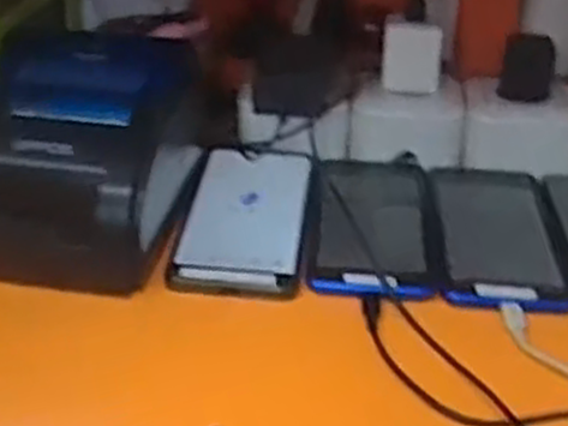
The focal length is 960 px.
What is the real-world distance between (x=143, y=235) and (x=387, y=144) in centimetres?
22.9

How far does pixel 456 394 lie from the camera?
48.7 centimetres

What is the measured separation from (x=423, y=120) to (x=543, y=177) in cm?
9.3

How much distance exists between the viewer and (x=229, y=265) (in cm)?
57.3

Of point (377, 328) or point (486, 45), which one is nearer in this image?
point (377, 328)

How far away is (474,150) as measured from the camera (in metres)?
0.70

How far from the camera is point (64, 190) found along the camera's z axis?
0.53m

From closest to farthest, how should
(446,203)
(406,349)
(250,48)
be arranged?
(406,349) → (446,203) → (250,48)

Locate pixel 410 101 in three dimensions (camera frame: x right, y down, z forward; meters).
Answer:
(0.091, -0.081, 0.697)

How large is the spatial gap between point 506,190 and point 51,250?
12.21 inches

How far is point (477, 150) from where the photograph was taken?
0.70 meters

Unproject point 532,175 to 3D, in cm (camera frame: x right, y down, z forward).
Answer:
(17.7, -2.7, 69.3)

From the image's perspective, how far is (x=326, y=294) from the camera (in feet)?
1.81

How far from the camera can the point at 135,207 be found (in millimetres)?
534

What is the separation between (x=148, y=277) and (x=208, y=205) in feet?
0.31

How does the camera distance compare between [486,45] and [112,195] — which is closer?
[112,195]

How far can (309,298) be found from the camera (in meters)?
0.55

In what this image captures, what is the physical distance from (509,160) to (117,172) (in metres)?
0.30

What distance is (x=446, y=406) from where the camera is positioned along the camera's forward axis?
476 millimetres

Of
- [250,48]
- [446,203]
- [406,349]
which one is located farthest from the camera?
[250,48]

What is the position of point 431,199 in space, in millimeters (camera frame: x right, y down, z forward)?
(99, -9, 647)

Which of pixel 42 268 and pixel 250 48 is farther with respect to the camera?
pixel 250 48

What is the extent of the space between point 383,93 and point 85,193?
26.0 centimetres
